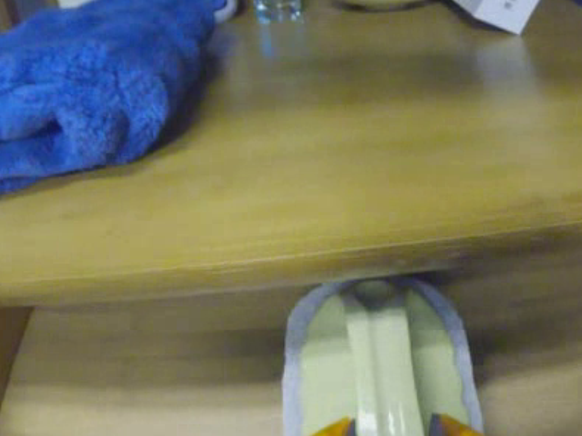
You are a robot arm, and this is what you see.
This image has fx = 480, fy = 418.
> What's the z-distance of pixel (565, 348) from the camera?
204 millimeters.
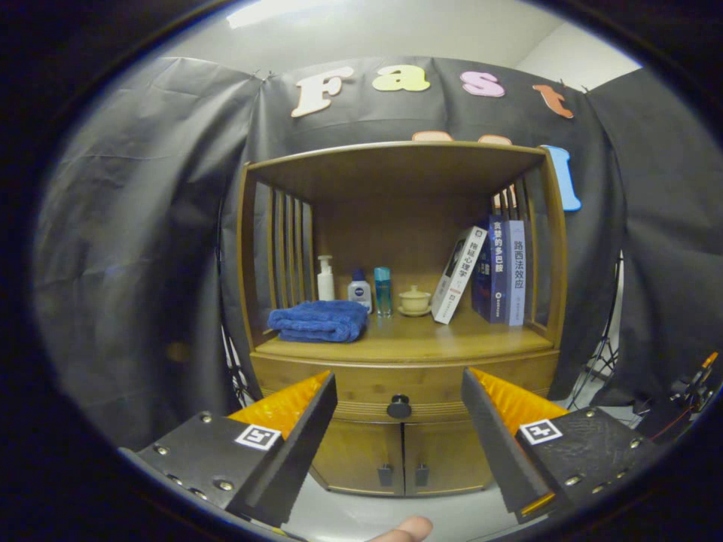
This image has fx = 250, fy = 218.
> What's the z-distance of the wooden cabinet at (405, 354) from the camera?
370 millimeters.
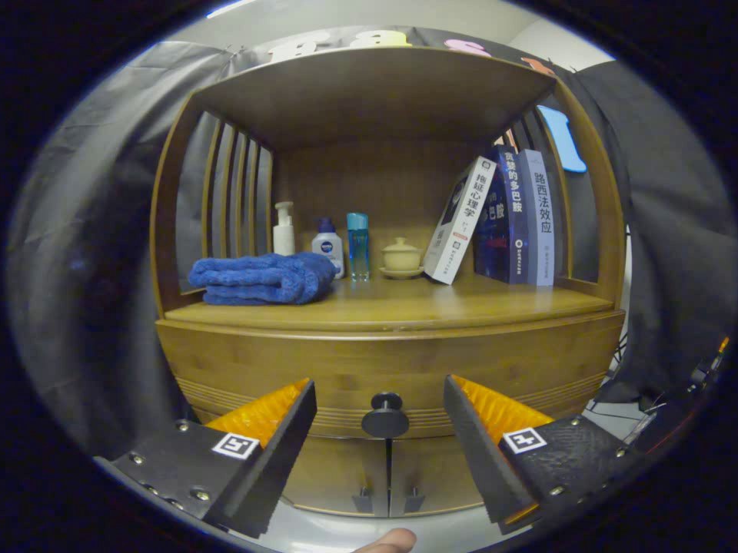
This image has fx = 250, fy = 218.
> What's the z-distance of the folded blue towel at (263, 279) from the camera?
267 millimeters.
